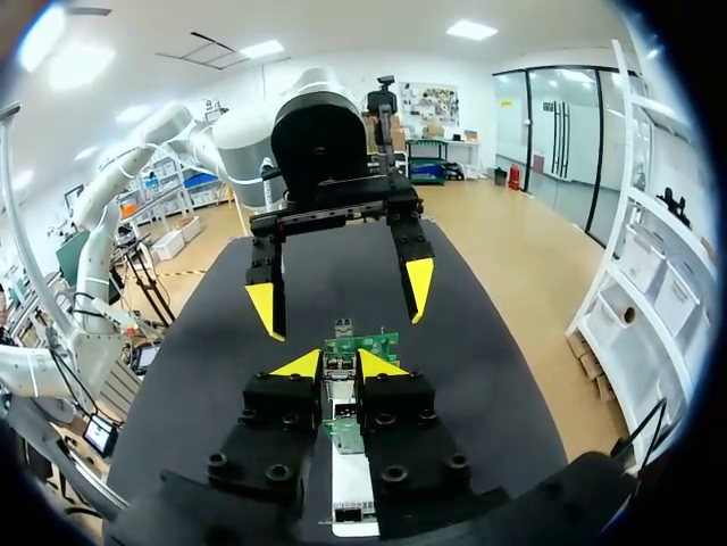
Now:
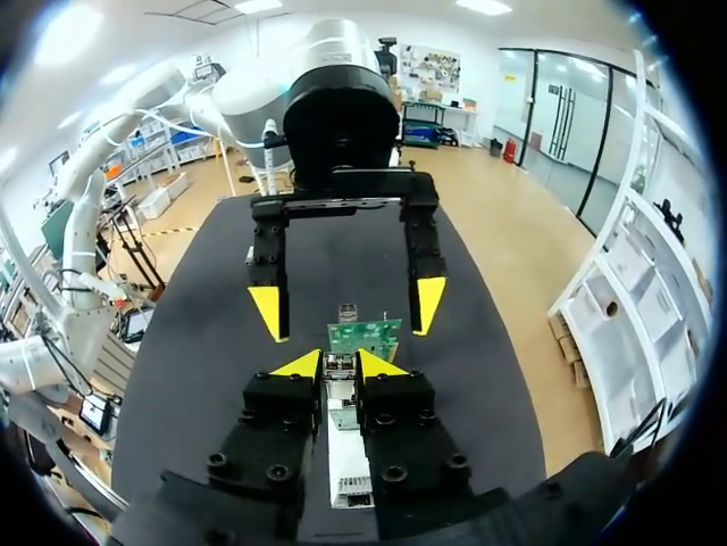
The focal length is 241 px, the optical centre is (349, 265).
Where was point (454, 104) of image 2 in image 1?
[456, 137]
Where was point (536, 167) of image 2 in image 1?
[542, 190]
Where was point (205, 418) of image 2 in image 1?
[205, 440]
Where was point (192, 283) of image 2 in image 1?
[202, 315]
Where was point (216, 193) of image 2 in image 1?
[228, 235]
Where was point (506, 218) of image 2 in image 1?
[515, 245]
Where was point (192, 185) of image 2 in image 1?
[205, 229]
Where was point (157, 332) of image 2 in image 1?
[165, 359]
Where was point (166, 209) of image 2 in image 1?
[180, 251]
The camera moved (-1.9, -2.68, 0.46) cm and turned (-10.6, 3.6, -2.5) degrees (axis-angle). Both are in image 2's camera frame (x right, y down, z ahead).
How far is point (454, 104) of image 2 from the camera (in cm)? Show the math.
In image 1: (456, 137)
Lens distortion: too large to triangulate
Depth by eye ≈ 328.7 cm
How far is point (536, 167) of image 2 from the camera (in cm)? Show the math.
In image 1: (542, 190)
Lens distortion: too large to triangulate
Depth by eye ≈ 284.9 cm
